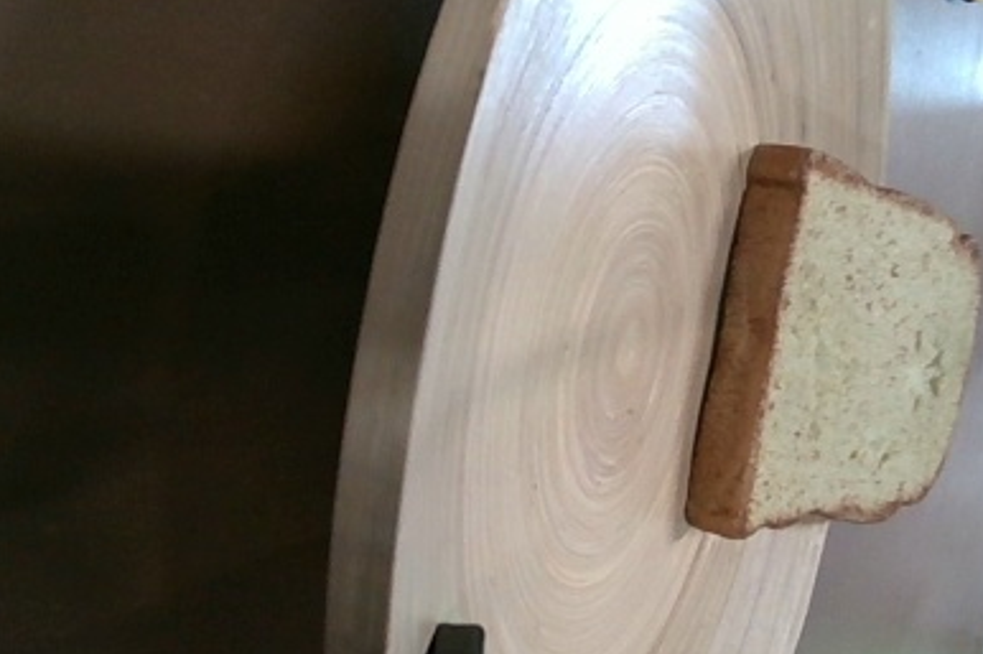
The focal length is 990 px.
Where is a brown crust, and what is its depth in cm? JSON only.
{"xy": [783, 169], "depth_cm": 26.7}
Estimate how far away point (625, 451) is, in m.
0.248
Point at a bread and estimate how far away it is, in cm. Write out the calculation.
Location: (851, 286)
Edge pixels: (810, 518), (873, 188)
Size in the image = √((873 − 810)² + (518 − 188)²) = 336 px
Actual size ≈ 10.0 cm
Distance from the camera = focal length × actual size ÷ size in the image = 990 × 10.0 ÷ 336 = 29.5 cm
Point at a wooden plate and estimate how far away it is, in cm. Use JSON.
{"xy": [663, 6], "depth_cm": 21.8}
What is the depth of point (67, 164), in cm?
13.7
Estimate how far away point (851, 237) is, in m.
0.282
